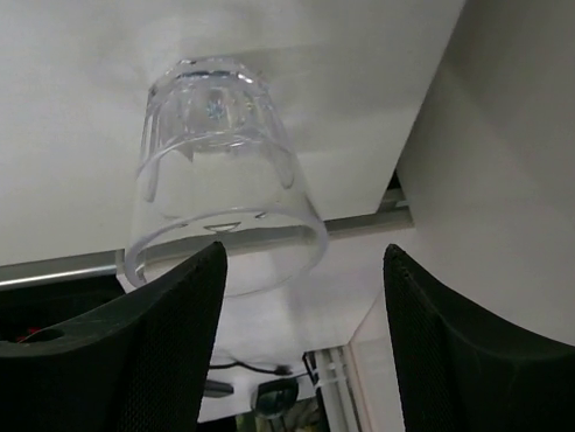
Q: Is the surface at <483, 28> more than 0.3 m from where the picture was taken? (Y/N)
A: N.
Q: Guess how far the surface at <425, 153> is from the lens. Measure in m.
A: 0.259
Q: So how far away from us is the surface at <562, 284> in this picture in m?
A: 0.166
